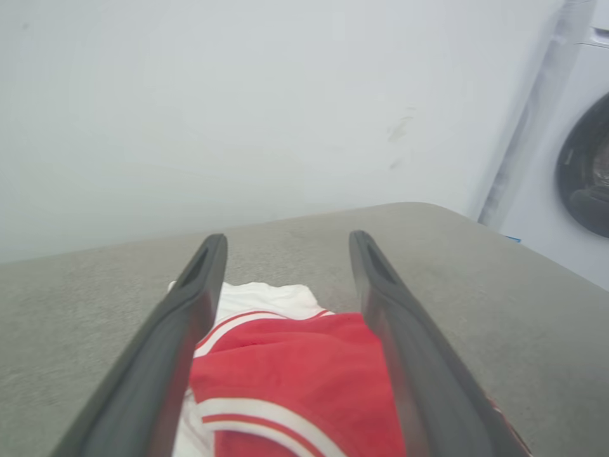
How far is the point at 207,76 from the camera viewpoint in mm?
519

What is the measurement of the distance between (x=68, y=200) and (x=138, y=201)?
106mm

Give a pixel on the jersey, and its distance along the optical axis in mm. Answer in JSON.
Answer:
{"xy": [292, 368], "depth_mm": 186}

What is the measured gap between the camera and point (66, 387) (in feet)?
0.699

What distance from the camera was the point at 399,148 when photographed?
2.640 ft

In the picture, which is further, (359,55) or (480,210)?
(480,210)

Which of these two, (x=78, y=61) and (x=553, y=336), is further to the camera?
(x=78, y=61)

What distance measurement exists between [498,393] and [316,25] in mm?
625

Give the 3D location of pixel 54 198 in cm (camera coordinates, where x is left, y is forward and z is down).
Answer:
(40.4, 48.6, -4.8)

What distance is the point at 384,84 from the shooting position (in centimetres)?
69.9

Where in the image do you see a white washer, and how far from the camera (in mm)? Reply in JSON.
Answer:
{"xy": [596, 159], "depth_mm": 958}

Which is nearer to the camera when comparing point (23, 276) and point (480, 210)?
point (23, 276)

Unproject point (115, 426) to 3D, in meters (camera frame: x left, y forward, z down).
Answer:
(0.033, 0.053, 0.034)

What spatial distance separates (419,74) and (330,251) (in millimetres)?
569

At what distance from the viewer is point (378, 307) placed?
7.9cm

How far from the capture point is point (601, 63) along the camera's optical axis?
2.768 ft

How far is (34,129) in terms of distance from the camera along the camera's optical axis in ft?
1.429

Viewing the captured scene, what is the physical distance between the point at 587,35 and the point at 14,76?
4.316 feet

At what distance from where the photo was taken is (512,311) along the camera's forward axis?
1.159ft
